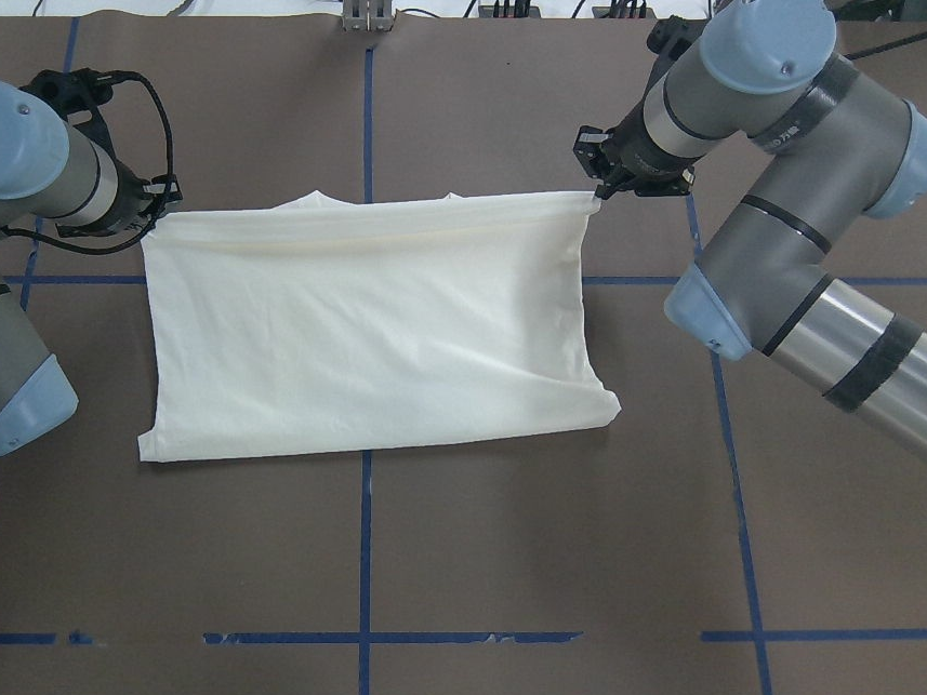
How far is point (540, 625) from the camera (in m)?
0.763
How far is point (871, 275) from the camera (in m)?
0.904
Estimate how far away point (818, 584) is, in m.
0.786
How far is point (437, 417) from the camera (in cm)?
81.5
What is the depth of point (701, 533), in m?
0.794
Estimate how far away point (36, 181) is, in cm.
51.4
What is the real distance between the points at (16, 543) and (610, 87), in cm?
90.8
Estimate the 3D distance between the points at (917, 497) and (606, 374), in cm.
35.2
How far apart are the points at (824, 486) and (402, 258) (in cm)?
52.3
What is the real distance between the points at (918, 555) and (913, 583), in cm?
3.0
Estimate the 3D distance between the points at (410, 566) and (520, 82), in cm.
64.4
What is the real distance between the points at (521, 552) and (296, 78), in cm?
66.9
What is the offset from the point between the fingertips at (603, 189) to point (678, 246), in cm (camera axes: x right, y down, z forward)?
11.5, 5.0, 8.1
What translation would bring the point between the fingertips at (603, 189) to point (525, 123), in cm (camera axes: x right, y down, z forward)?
-6.1, -11.9, 13.9
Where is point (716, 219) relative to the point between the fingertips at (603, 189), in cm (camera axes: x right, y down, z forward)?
16.8, 1.4, 9.6
